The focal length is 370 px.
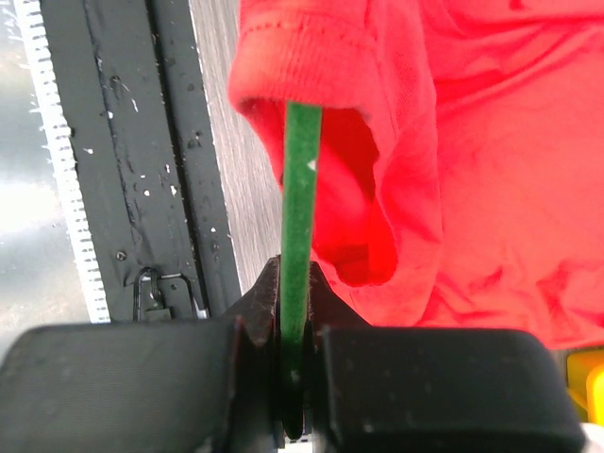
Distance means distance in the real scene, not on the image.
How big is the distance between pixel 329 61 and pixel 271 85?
0.01 m

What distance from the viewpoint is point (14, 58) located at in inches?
14.44

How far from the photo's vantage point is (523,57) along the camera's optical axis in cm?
35.8

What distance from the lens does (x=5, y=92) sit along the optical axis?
1.219 ft

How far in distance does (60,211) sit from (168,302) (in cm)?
14.8

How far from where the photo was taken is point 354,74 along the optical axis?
0.07 meters

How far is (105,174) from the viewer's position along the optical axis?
15.00 inches

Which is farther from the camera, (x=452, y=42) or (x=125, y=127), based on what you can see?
(x=125, y=127)

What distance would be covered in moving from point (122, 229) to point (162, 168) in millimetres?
79

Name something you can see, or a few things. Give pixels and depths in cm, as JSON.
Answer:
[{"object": "red hem", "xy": [311, 58], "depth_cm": 6.4}, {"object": "green bar", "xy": [302, 179], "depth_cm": 7.0}]

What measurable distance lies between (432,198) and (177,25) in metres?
0.30

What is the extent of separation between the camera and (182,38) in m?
0.37

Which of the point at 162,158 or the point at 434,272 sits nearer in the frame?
the point at 434,272

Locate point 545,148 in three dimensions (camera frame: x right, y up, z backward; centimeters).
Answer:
(24.6, 7.8, -37.1)

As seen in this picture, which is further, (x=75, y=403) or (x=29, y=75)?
(x=29, y=75)

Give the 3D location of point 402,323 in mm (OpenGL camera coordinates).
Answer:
(98, -97, -366)

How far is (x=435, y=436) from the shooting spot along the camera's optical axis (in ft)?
0.10

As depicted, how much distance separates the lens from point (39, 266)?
1.302ft
